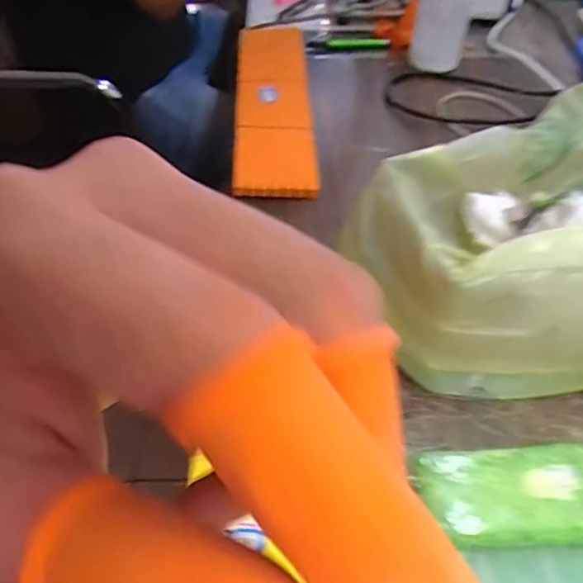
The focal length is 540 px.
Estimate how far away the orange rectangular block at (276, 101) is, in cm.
62.3
